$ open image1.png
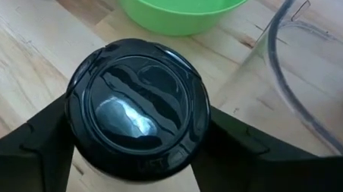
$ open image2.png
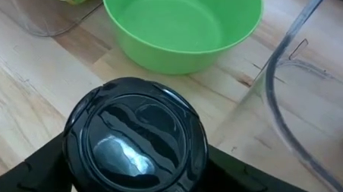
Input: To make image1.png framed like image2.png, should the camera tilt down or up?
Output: up
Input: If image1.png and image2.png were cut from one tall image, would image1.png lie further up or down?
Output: down
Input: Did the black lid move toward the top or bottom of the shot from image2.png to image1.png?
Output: top
